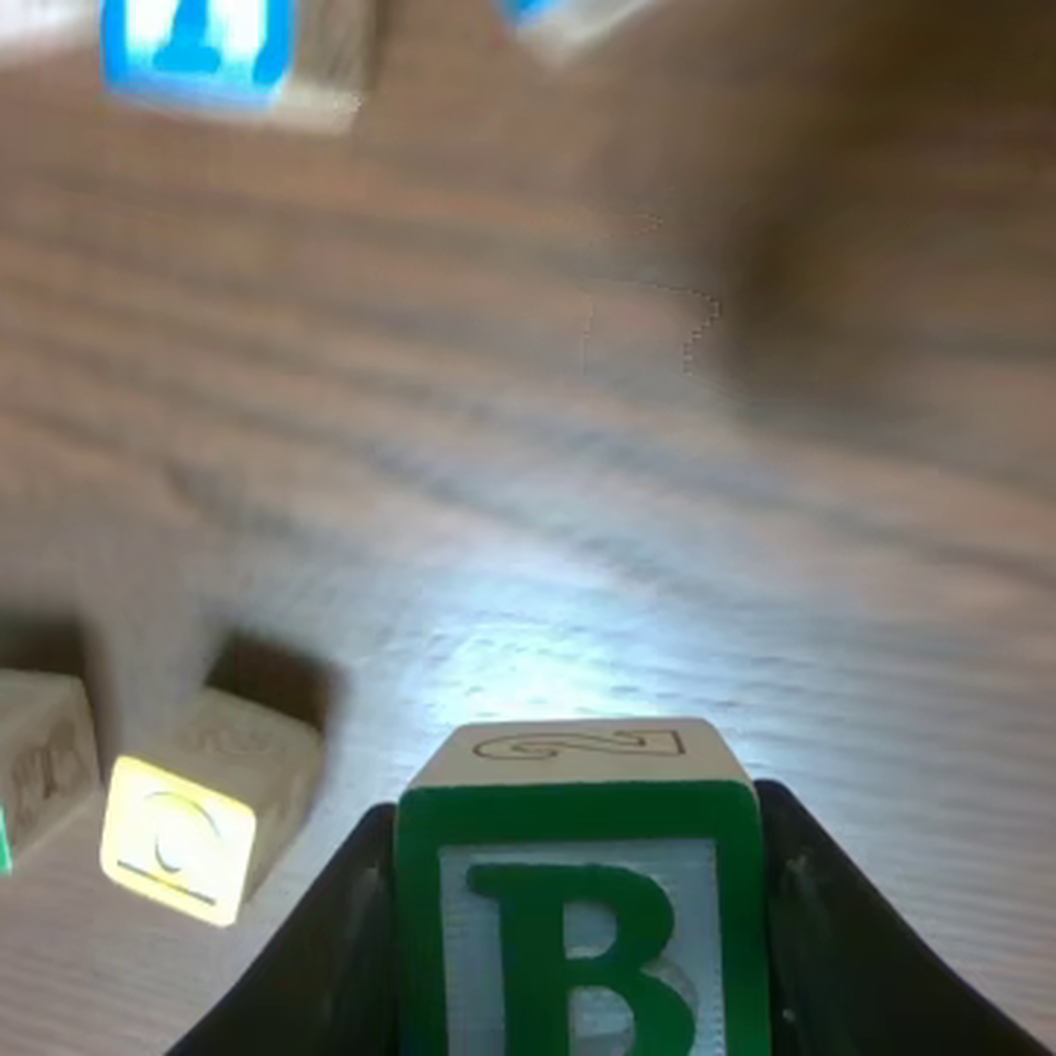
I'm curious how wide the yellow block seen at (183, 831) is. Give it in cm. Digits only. 3.0
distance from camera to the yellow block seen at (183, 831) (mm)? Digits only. 183
